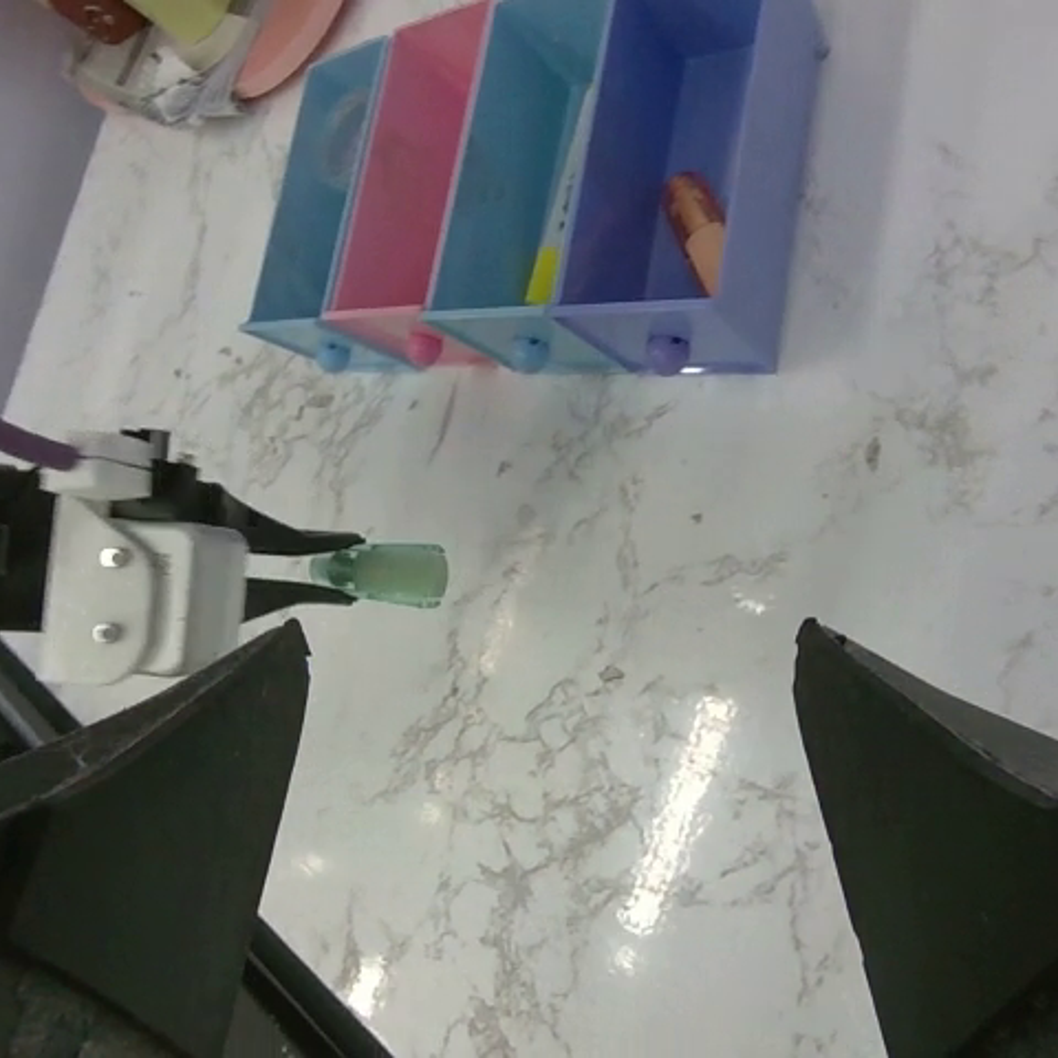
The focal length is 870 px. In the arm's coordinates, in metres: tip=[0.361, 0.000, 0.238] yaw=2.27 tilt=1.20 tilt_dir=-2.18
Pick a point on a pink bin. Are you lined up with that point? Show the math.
Pink bin: pixel (428, 78)
Going straight down, the gripper lands at: (875, 706)
Gap right in the image ≈ -0.196 m
Gap up in the image ≈ 0.353 m
Image right, in the arm's axes = (cos(yaw), sin(yaw)) = (cos(2.27), sin(2.27)) = (-0.644, 0.765)
Image up, in the arm's axes = (-sin(yaw), cos(yaw)) = (-0.765, -0.644)
Move = gap right × image right + gap up × image up = -0.196 × (-0.644, 0.765) + 0.353 × (-0.765, -0.644) = (-0.144, -0.377) m
Target = tip + move = (0.361, 0.000) + (-0.144, -0.377) = (0.217, -0.377) m
Length of the move = √((-0.144)² + (-0.377)²) = 0.404 m
Lined up (within 0.02 m)? 0.404 ≥ 0.02, so no
